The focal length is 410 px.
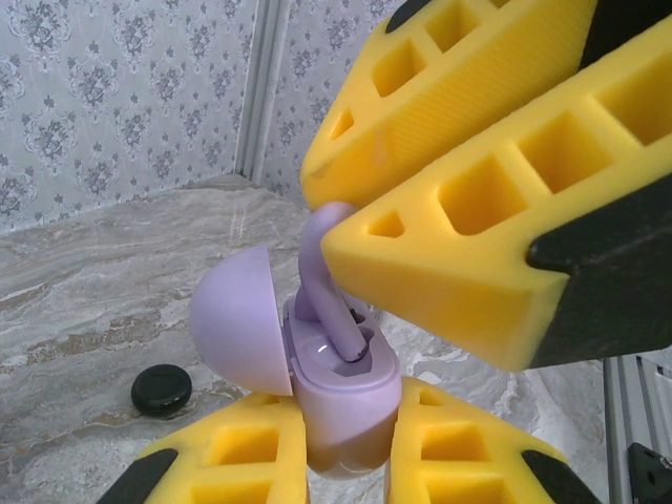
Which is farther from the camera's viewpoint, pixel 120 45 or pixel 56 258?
pixel 120 45

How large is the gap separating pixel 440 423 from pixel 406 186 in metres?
0.041

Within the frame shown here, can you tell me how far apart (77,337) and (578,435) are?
1.771 feet

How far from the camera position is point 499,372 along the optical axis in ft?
1.688

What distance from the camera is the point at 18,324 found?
0.388 metres

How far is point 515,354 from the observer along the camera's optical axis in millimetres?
65

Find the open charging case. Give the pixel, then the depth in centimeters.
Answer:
(341,383), 7.5 centimeters

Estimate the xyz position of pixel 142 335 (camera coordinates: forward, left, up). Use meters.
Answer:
(0.417, 0.203, -0.084)

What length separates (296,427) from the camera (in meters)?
0.070

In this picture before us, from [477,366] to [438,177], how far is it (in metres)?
0.498

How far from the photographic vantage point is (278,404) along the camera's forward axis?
3.02 inches

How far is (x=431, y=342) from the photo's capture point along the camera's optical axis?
0.528 metres

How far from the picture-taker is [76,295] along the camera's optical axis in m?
0.438

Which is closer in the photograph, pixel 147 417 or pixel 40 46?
pixel 147 417

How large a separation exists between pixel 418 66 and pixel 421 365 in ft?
1.473

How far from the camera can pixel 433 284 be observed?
2.34 inches

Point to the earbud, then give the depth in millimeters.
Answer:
(328, 281), 81 millimeters

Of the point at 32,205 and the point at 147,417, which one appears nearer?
the point at 147,417

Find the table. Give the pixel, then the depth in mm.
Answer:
(95, 305), 435 mm

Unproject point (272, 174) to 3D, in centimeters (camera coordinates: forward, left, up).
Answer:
(85.7, 14.3, 16.2)
